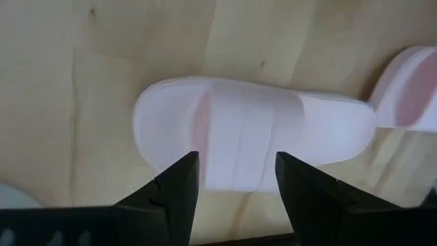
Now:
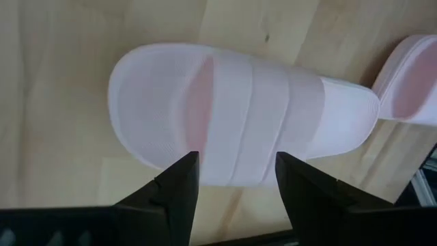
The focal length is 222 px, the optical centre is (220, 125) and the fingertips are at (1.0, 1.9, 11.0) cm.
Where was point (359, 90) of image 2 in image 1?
[347, 103]
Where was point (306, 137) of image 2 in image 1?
[297, 145]
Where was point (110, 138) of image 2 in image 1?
[135, 153]
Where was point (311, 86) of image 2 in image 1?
[290, 104]
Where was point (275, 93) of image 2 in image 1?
[260, 112]
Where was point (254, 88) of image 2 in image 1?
[244, 109]
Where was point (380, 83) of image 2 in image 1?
[376, 94]
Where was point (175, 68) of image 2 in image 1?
[182, 98]
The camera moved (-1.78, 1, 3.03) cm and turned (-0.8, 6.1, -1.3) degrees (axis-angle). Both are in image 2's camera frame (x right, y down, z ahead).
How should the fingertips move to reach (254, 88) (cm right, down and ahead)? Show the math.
Match in image 1: (244, 109)
Lens distortion: small
Without the rotation = (244, 109) rotated by (0.8, -6.1, 1.3) degrees = (221, 106)
Shift in x = 221 - 254 = -33 px
Pixels from centre = 221 - 220 = 1 px
Depth = (focal length * move right - pixels from centre * move ahead) / shift = (222 * (-1.78) - 1 * 3.03) / (-33) = (-395.16 - 3.03) / (-33) = -398.19 / (-33) = 12.1 cm
Right of the camera = (x - centre x) * depth / focal length = (254 - 220) * 12.1 / 222 = 1.9 cm
Down from the camera = (y - centre y) * depth / focal length = (88 - 125) * 12.1 / 222 = -2.0 cm
Offset = (right, down, depth) - fingertips = (1.9, -2.0, 12.1) - (1.0, 1.9, 11.0) = (0.9, -3.9, 1.1) cm
If I closed now, would that point be between the fingertips? no
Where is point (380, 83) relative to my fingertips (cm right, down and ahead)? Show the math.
Match in image 1: (376, 94)
Lens distortion: small
Without the rotation = (376, 94) rotated by (0.8, -6.1, 1.3) degrees = (344, 96)
Shift in x = 344 - 380 = -36 px
Pixels from centre = 344 - 220 = 124 px
Depth = (focal length * move right - pixels from centre * move ahead) / shift = (222 * (-1.78) - 124 * 3.03) / (-36) = (-395.16 - 375.72) / (-36) = -770.88 / (-36) = 21.4 cm
Right of the camera ≈ 15.7 cm
Down from the camera ≈ -4.1 cm
Offset = (right, down, depth) - fingertips = (15.7, -4.1, 21.4) - (1.0, 1.9, 11.0) = (14.7, -6.0, 10.4) cm
If I closed now, would that point be between the fingertips? no
